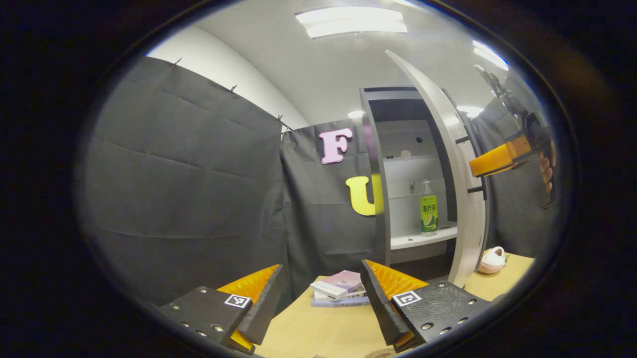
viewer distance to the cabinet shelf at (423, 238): 38.9cm
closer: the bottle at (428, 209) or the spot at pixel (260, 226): The bottle at (428, 209)
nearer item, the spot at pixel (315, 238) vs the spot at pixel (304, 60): The spot at pixel (315, 238)
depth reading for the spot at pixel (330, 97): 244.7cm
